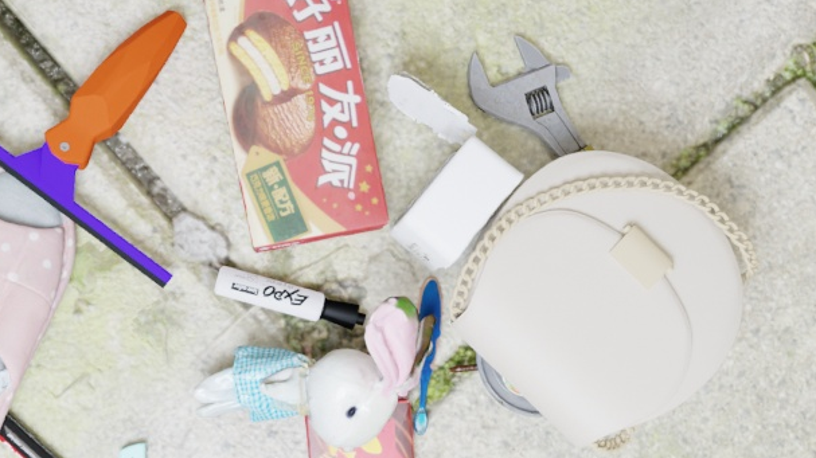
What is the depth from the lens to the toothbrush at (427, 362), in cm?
104.5
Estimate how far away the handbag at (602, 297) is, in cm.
98.7
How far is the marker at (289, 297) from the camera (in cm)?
102.3
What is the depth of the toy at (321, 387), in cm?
97.8
